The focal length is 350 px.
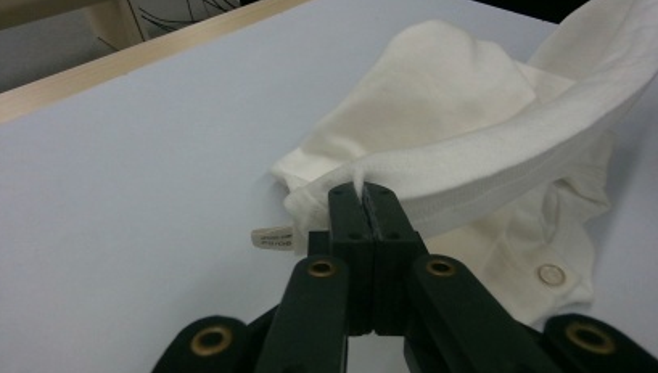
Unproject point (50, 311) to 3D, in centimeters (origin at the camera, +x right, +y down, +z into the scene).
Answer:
(-14.5, 6.5, 18.0)

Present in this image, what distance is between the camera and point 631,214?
0.22 m

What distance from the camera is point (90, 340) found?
6.69 inches

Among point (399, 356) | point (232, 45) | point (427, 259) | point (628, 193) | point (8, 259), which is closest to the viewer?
point (427, 259)

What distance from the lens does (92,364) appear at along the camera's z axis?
0.534 ft

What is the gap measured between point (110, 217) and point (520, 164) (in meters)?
0.23

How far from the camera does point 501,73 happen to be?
20.3 centimetres

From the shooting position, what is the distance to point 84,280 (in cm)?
19.2

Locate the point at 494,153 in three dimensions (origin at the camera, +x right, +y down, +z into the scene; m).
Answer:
(0.062, -0.012, 0.130)

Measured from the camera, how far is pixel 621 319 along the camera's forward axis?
17.5 cm

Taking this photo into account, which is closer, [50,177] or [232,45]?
[50,177]

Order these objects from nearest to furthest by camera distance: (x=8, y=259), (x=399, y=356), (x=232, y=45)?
1. (x=399, y=356)
2. (x=8, y=259)
3. (x=232, y=45)

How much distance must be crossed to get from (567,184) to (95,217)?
0.31 meters

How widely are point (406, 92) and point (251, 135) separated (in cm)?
13.3

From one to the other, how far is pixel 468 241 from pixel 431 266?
147 millimetres

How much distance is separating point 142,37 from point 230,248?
168.3cm

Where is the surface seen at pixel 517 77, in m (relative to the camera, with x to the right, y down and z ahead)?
(0.109, -0.063, 0.202)

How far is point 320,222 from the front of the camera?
14.3 centimetres

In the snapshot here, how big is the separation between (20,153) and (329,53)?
277mm

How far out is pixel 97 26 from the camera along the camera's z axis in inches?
71.04

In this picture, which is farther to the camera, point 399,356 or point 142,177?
point 142,177

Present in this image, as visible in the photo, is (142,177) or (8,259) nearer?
(8,259)

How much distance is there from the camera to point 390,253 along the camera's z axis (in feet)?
0.25
